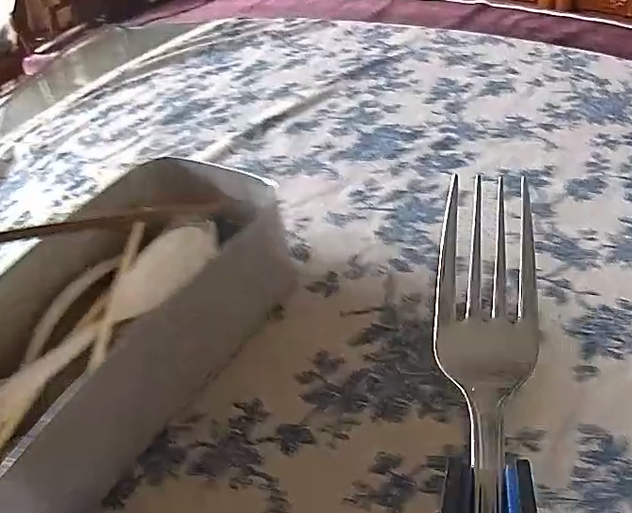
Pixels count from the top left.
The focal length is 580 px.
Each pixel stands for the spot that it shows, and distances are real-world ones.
The distance separating the point at (x=263, y=66) and the point at (x=422, y=39) is roughly 17.8 cm.
By my estimate, the point at (x=415, y=330) is 27.1 cm from the camera.
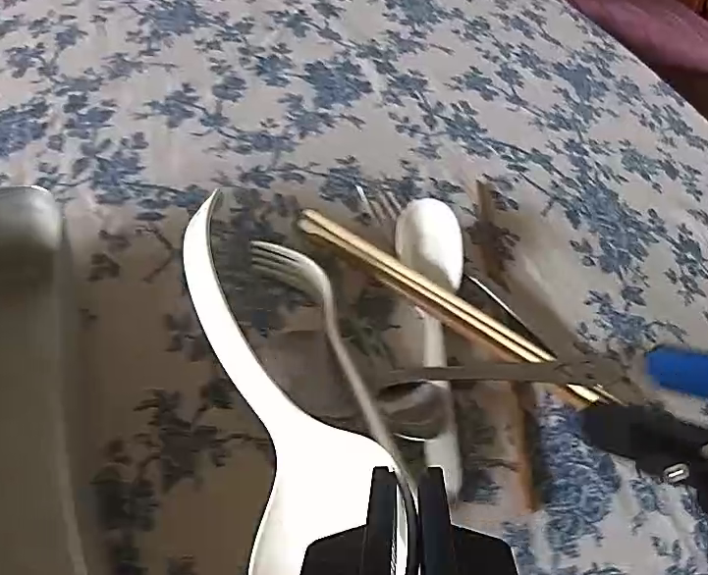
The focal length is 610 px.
The distance separating the point at (x=328, y=327) and the point at (x=400, y=378) is roughly 3.9 cm.
By my estimate, the point at (x=328, y=327) is 26.7 cm from the camera.
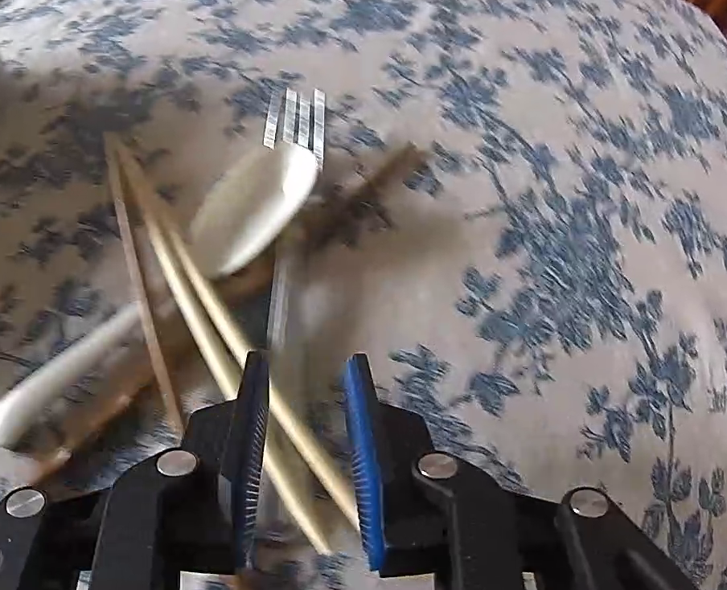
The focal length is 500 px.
The distance separating the point at (x=145, y=474) and the point at (x=623, y=156) is roughly 26.4 cm.
By my estimate, the point at (x=623, y=156) is 23.7 cm from the camera.
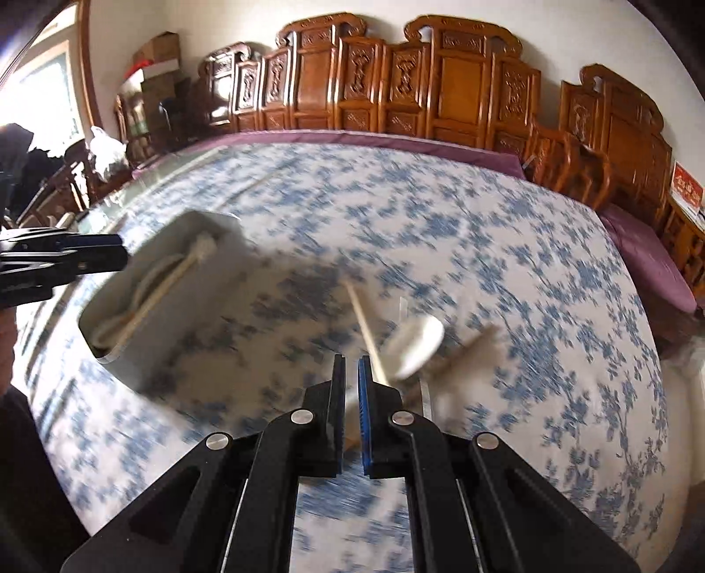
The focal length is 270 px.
The distance separating the point at (x=212, y=313) and the point at (x=382, y=65) is roughly 127.1 cm.
By my estimate, the point at (x=212, y=313) is 25.0 cm from the camera.
